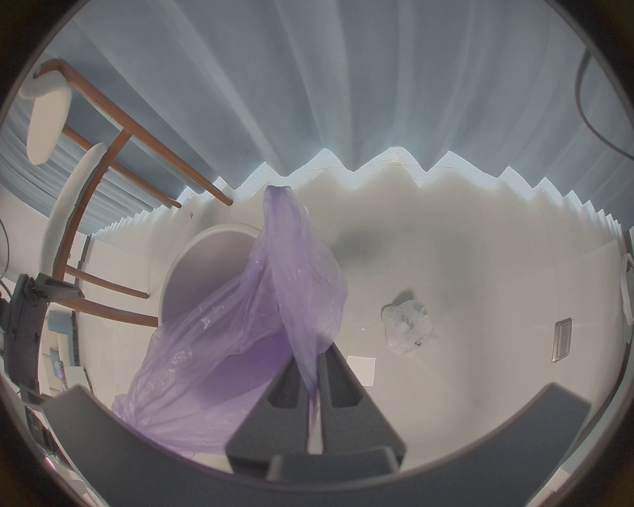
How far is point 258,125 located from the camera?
1.035ft

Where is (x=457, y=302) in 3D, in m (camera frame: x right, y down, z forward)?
(0.317, 0.108, 0.307)

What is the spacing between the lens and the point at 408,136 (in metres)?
0.360

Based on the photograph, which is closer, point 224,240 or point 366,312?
point 224,240

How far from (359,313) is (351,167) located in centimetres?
36.4

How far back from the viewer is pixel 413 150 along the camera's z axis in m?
0.378

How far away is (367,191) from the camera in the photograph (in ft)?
1.458

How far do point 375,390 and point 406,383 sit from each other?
0.227 feet

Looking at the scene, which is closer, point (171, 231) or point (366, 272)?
point (366, 272)

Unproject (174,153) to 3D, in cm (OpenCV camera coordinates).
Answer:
(-41.1, -29.2, 36.1)

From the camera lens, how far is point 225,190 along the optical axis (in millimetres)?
587

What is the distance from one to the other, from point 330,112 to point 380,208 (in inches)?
10.25

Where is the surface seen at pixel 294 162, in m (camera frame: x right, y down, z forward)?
(-0.063, -0.264, 0.455)

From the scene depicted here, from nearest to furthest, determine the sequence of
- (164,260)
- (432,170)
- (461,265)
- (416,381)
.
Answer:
(416,381) < (461,265) < (432,170) < (164,260)

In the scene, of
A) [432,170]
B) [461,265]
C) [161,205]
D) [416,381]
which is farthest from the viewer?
[161,205]

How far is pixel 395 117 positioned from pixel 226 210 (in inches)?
23.36

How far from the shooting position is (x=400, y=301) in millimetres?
342

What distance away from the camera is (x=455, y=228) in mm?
354

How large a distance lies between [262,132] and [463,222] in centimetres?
54.4

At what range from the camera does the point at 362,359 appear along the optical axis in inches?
12.78

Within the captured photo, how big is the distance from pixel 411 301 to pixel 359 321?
0.119 m

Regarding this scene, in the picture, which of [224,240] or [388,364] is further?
[388,364]

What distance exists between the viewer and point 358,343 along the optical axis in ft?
1.106
